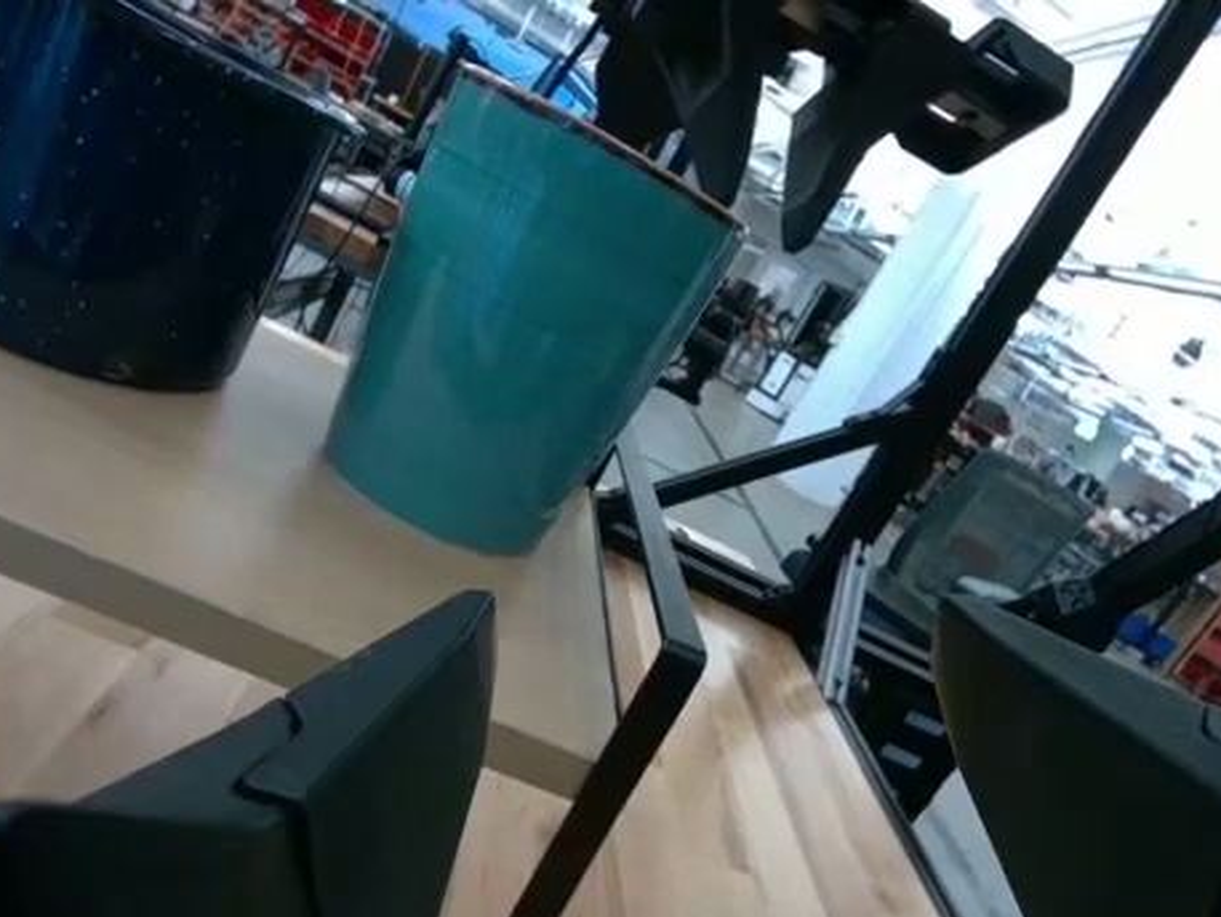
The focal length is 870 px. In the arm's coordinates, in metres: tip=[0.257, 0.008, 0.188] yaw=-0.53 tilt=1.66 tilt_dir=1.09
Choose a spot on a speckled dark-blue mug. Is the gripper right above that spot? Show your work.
Speckled dark-blue mug: at (105, 187)
Going straight down, the gripper lands: below the picture
Offset right in the picture: about -0.157 m
Offset up in the picture: about 0.117 m
Picture right, in the arm's axes = (cos(yaw), sin(yaw)) = (cos(-0.53), sin(-0.53)) = (0.863, -0.506)
Picture up, in the arm's axes = (-sin(yaw), cos(yaw)) = (0.506, 0.863)
Move = offset right * picture right + offset up * picture up = -0.157 * (0.863, -0.506) + 0.117 * (0.506, 0.863) = (-0.076, 0.180) m
New position = tip + move = (0.257, 0.008) + (-0.076, 0.180) = (0.181, 0.188) m
Distance to move = sqrt((-0.076)^2 + 0.180^2) = 0.195 m
Lined up (within 0.02 m)? 0.195 >= 0.02, so no
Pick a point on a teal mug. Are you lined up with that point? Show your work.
Teal mug: at (518, 307)
Going straight down, the gripper lands: below the picture
Offset right in the picture: about -0.057 m
Offset up in the picture: about 0.132 m
Picture right, in the arm's axes = (cos(yaw), sin(yaw)) = (cos(-0.53), sin(-0.53)) = (0.863, -0.506)
Picture up, in the arm's axes = (-sin(yaw), cos(yaw)) = (0.506, 0.863)
Move = offset right * picture right + offset up * picture up = -0.057 * (0.863, -0.506) + 0.132 * (0.506, 0.863) = (0.018, 0.143) m
New position = tip + move = (0.257, 0.008) + (0.018, 0.143) = (0.275, 0.151) m
Distance to move = sqrt(0.018^2 + 0.143^2) = 0.144 m
Lined up (within 0.02 m)? 0.144 >= 0.02, so no
